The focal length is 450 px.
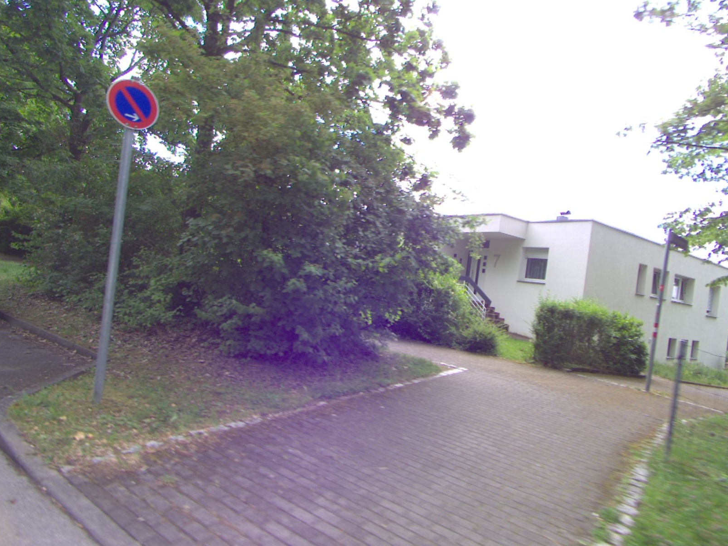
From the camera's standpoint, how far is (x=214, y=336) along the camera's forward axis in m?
6.98

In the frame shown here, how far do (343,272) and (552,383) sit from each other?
4194 mm

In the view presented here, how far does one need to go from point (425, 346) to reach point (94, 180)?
26.5ft

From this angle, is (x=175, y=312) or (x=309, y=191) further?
(x=175, y=312)

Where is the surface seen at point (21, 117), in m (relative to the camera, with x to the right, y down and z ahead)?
(-11.58, -5.06, 16.10)

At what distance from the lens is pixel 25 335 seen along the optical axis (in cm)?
718

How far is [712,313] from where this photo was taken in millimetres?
20327

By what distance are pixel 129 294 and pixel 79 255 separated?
1.25 metres

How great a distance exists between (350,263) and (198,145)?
10.9ft

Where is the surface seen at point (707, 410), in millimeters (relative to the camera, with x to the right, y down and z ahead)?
(5817, 2232, 7210)

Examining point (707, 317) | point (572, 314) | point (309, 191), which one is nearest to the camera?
point (309, 191)

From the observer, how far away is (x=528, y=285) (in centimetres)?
1596

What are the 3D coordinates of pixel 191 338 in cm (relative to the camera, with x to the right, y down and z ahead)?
(-257, 94, 684)

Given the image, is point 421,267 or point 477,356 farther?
point 477,356

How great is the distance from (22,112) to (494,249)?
17.4m

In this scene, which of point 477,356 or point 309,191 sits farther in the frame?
point 477,356

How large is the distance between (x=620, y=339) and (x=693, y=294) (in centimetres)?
1166

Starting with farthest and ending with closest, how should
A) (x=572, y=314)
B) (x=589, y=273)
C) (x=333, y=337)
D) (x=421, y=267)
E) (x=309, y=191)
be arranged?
(x=589, y=273)
(x=572, y=314)
(x=421, y=267)
(x=333, y=337)
(x=309, y=191)

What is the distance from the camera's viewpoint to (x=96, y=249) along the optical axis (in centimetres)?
866

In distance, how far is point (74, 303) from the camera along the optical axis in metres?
8.71

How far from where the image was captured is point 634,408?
21.7 ft

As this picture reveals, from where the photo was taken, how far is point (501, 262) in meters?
17.1

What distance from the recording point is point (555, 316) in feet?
31.4
